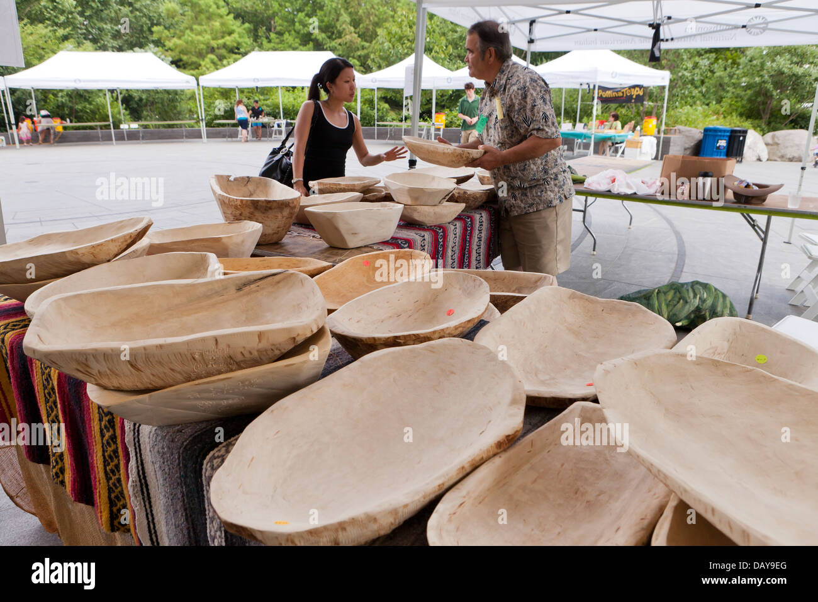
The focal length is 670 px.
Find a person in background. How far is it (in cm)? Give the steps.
Position in the image: (521, 155)
Edge pixels: (489, 21), (550, 274)
Size in the image = √((550 − 489)² + (274 − 21)²) = 260 px
Actual size ≈ 122.3 cm
Distance from the camera = focal length × actual size / size in the image = 670 × 122.3 / 260 = 315.2 cm
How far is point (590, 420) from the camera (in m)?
1.959
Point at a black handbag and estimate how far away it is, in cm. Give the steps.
Position in the image: (284, 158)
Edge pixels: (270, 179), (316, 106)
Size in the image = √((316 − 270)² + (179 − 106)²) = 86 px
Actual size ≈ 44.1 cm
Distance from the camera = focal length × actual size / size in the image = 670 × 44.1 / 86 = 343.6 cm
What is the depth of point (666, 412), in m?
1.922
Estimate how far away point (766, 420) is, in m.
1.910
